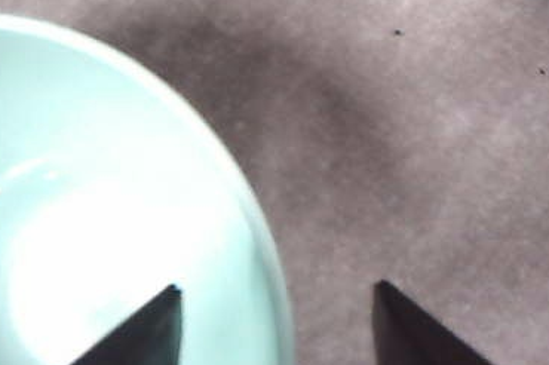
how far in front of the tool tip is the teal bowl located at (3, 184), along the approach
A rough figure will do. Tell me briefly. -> 5 cm forward.
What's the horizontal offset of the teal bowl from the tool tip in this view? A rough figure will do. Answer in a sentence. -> It's 7 cm left.
